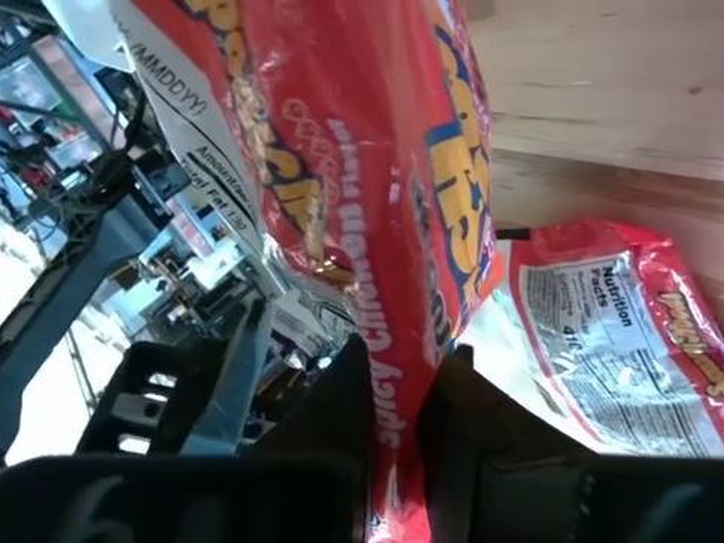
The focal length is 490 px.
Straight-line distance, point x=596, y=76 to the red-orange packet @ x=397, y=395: 0.14 m.
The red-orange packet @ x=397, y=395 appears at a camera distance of 0.08 m.
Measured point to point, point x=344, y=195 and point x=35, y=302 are 0.47 m apart.
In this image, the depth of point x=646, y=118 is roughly 0.16 m.
